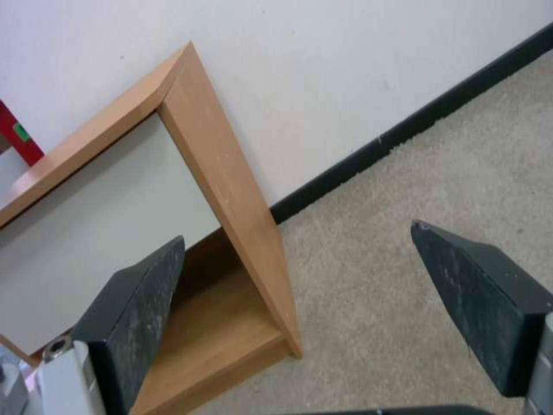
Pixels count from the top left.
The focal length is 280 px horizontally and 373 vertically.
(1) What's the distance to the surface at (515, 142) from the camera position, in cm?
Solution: Approximately 60.4 cm
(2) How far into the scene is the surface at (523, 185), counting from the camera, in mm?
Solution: Approximately 538 mm
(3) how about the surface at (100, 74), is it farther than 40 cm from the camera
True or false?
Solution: True
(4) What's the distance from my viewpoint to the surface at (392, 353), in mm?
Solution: Approximately 476 mm
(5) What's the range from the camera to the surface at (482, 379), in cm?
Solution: Approximately 39.7 cm
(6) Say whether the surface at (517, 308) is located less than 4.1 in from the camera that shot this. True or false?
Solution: True
